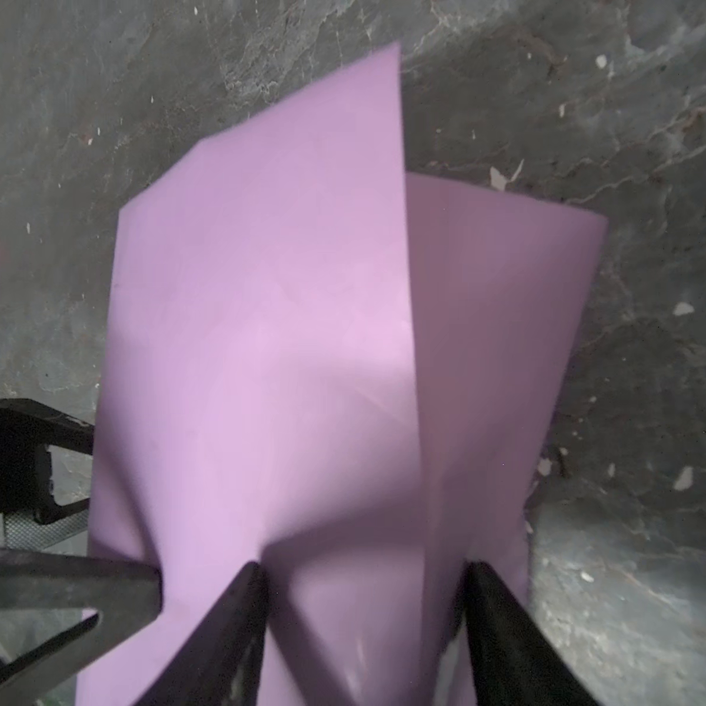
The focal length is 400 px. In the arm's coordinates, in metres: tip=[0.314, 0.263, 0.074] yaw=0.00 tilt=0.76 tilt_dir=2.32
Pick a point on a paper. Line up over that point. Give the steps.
Paper: pixel (347, 310)
Where the gripper would land: (365, 579)
Offset right in the image ≈ 0.014 m (measured in the arm's xy plane; from this camera angle, the point appears left of the landing spot)
Offset up in the image ≈ 0.056 m
Image right, in the arm's axes = (cos(yaw), sin(yaw)) = (cos(0.00), sin(0.00)) = (1.000, 0.000)
Image up, in the arm's axes = (-sin(yaw), cos(yaw)) = (0.000, 1.000)
Move = offset right × image right + offset up × image up = 0.014 × (1.000, 0.000) + 0.056 × (0.000, 1.000) = (0.014, 0.056) m
Goal = tip + move = (0.314, 0.263) + (0.014, 0.056) = (0.328, 0.319) m
Length of the move = √(0.014² + 0.056²) = 0.058 m
Lined up before moving (within 0.02 m)? 0.058 ≥ 0.02, so no
